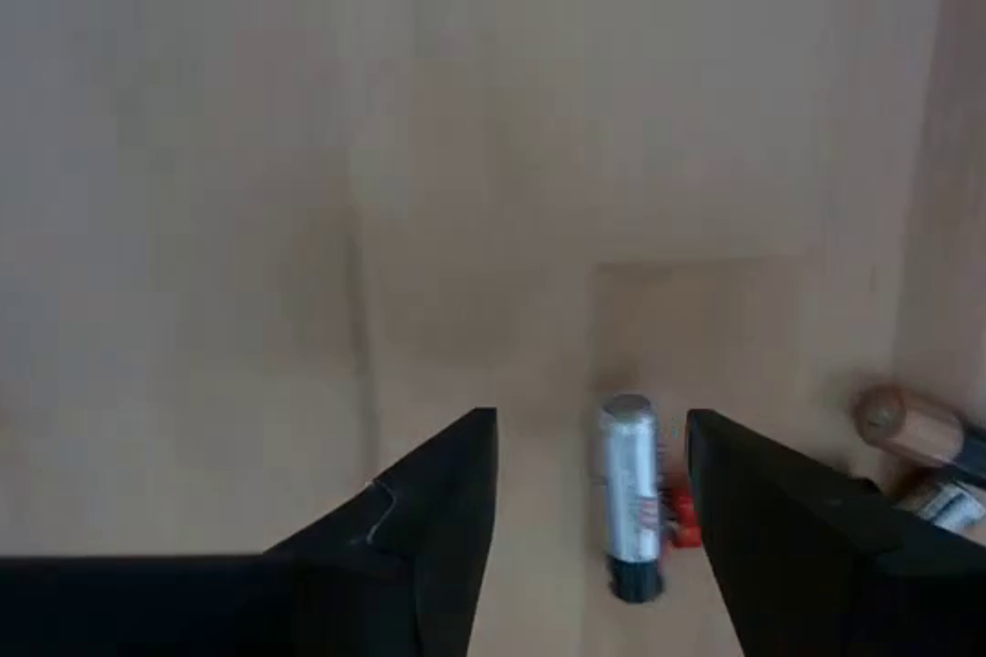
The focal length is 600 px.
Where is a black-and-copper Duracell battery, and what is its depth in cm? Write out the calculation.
Location: (904, 426)
Edges: (947, 472), (968, 422)
Size in pixels = √((968 - 947)² + (472 - 422)²) = 54 px
Physical size ≈ 1.2 cm
Distance = focal length · physical size / size in pixels = 600 · 1.2 / 54 = 13.3 cm
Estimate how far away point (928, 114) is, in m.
0.113
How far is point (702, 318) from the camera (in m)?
0.123
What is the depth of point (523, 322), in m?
0.120
